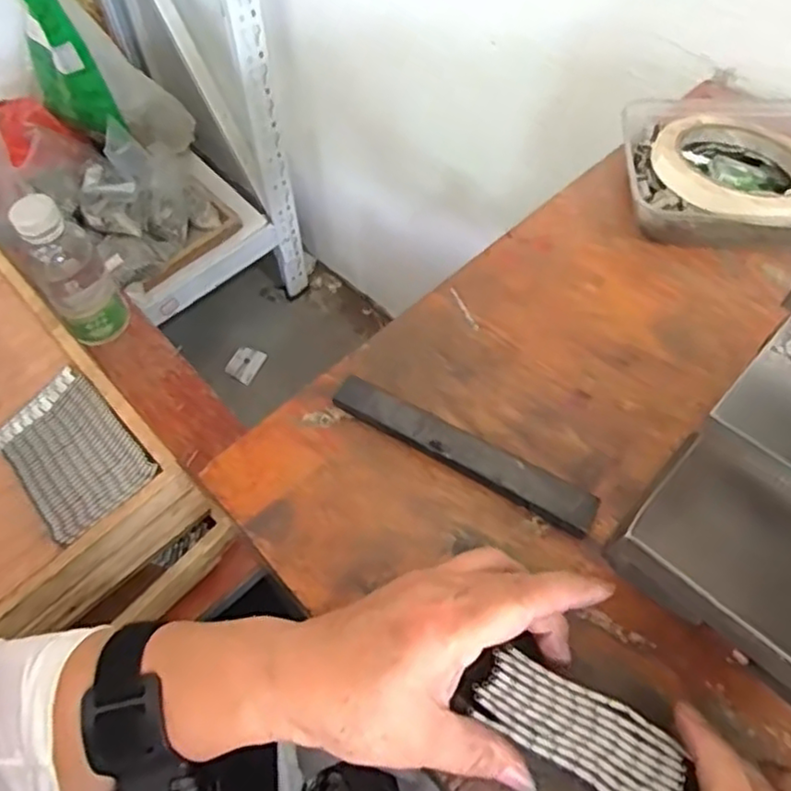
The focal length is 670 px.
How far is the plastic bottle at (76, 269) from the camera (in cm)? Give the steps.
Endpoints: (27, 194), (113, 340)
Physical span ~ 16.5 cm
Span in pixels = sqrt((113 - 27)**2 + (340 - 194)**2) = 169 px
Distance = focal length * physical span / span in pixels = 670 * 16.5 / 169 = 65.4 cm
